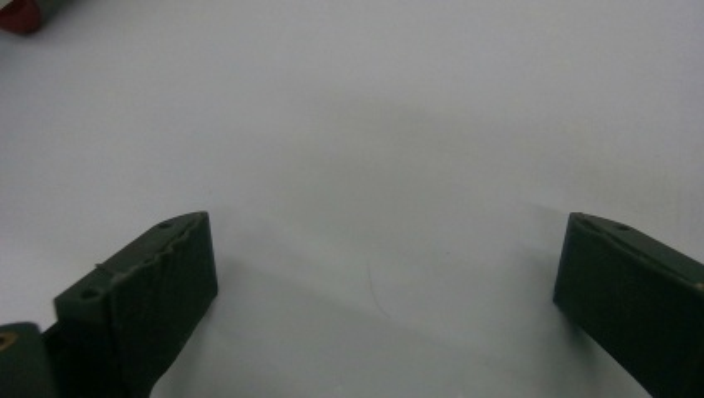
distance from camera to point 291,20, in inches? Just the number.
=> 6
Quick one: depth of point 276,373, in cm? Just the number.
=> 9
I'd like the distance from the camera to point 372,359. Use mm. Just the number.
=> 92
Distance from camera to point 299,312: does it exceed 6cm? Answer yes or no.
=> Yes
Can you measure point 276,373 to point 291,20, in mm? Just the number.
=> 131
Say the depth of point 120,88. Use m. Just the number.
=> 0.13
